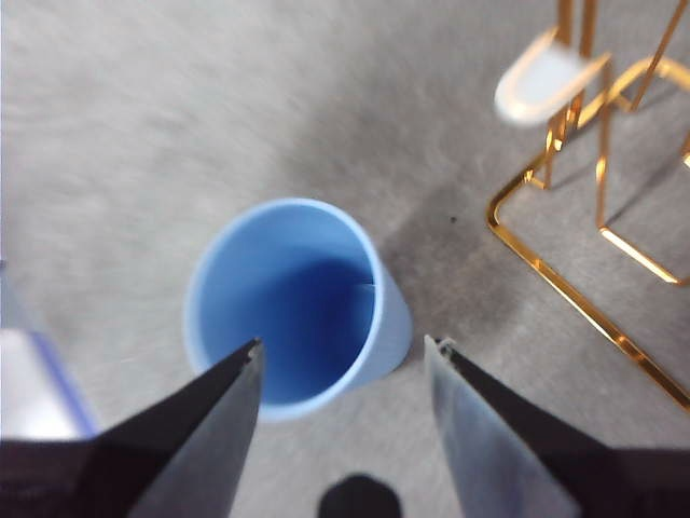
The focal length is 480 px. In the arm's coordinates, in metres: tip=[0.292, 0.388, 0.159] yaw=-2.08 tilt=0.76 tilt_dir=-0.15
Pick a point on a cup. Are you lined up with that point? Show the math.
Cup: at (293, 275)
Spot straight below the gripper: (432, 386)
Offset right in the picture ~ -0.059 m
Offset up in the picture ~ 0.051 m
Picture right, in the arm's axes = (cos(yaw), sin(yaw)) = (cos(-2.08), sin(-2.08)) = (-0.487, -0.873)
Picture up, in the arm's axes = (-sin(yaw), cos(yaw)) = (0.873, -0.487)
Move = offset right * picture right + offset up * picture up = -0.059 * (-0.487, -0.873) + 0.051 * (0.873, -0.487) = (0.073, 0.027) m
New position = tip + move = (0.292, 0.388) + (0.073, 0.027) = (0.365, 0.415) m
Distance to move = sqrt(0.073**2 + 0.027**2) = 0.078 m
Lined up (within 0.02 m)? 0.078 >= 0.02, so no
